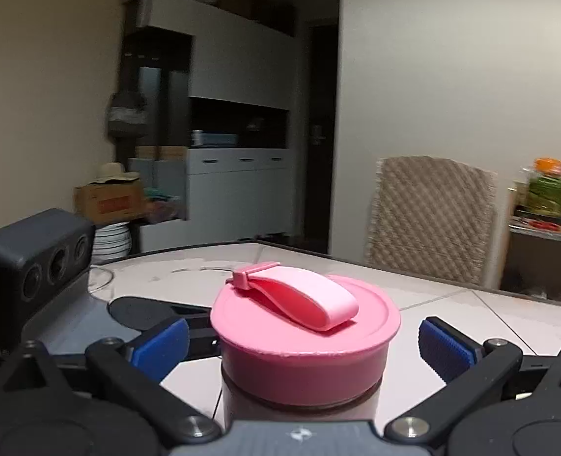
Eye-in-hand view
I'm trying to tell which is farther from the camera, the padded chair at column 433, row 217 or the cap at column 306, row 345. padded chair
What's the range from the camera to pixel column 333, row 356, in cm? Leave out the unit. 13
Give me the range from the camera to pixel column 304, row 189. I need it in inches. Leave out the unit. 130
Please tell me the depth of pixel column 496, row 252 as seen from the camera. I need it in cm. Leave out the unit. 111
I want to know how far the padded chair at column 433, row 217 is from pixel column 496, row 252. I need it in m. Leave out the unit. 0.27
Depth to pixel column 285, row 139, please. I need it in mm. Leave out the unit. 3199
